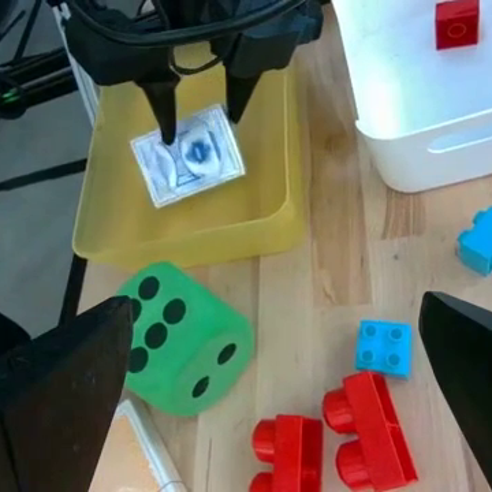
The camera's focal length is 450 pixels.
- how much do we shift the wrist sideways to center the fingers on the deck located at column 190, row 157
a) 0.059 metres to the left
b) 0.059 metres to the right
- a
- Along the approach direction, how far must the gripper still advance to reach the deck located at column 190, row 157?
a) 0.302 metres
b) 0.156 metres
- a
